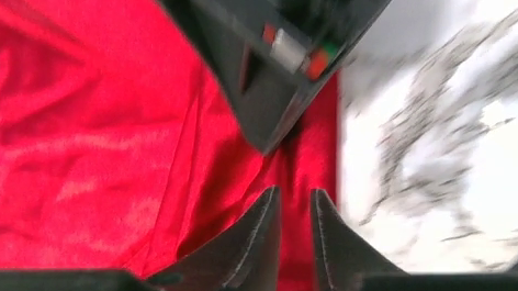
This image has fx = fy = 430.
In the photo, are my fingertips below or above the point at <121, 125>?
The fingertips appear below the point at <121, 125> in the photo.
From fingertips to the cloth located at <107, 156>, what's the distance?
Looks like 133 mm.
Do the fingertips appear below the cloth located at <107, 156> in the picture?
Yes.
